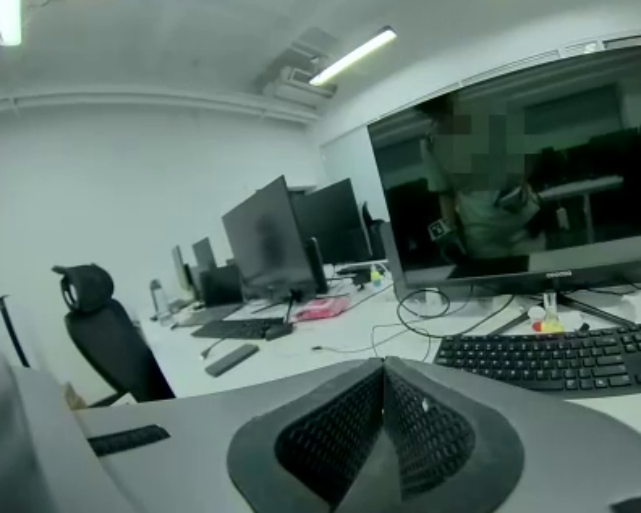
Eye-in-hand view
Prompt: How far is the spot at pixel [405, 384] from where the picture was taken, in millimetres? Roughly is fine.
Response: 83

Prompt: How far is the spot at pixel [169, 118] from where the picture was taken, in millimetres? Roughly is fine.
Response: 2634

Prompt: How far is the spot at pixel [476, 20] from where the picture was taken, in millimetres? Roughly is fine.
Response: 1693

